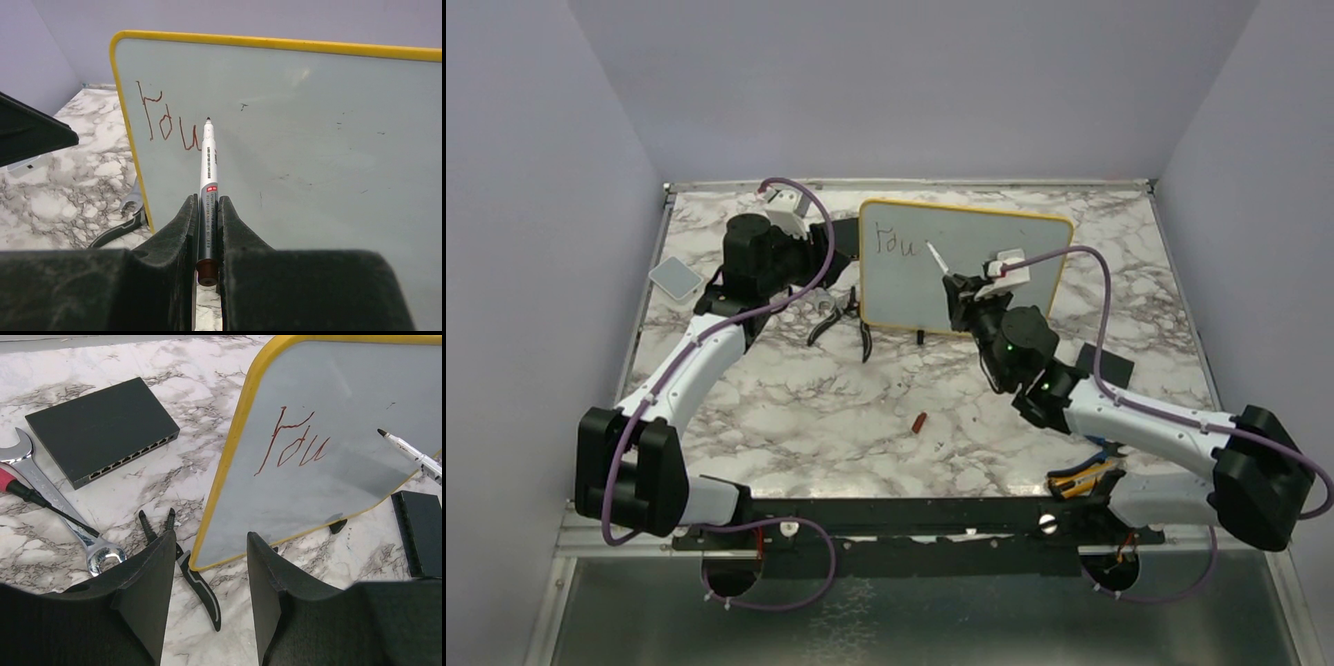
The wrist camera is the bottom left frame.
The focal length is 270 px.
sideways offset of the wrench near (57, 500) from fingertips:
18.6 cm left
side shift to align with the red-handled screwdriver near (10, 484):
22.6 cm left
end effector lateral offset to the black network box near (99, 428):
15.1 cm left
